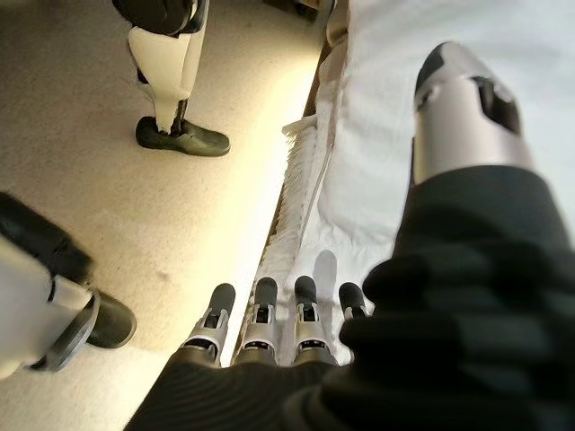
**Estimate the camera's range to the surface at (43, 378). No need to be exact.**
342mm

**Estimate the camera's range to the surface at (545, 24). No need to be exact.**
182mm

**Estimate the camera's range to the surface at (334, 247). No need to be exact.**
202mm

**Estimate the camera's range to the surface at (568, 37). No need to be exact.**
175mm

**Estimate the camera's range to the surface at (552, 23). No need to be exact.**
181mm

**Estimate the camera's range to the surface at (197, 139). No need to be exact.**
538mm

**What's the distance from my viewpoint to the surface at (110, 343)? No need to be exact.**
370mm

